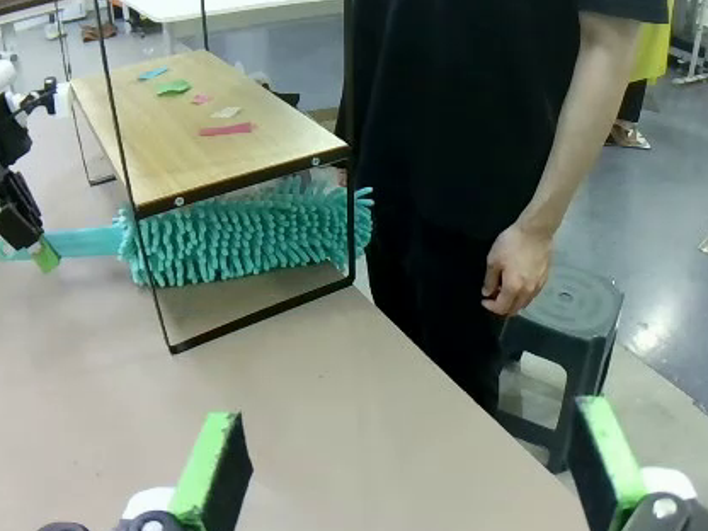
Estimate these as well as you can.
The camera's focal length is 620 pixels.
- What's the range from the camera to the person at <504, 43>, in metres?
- 0.605 m
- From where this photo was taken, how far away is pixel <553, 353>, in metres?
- 1.278 m
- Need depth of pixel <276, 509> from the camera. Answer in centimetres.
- 43.2 cm
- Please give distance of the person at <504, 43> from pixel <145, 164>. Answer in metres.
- 0.384 m
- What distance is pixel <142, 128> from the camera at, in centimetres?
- 60.6 cm
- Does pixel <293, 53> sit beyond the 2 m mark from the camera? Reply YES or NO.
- YES
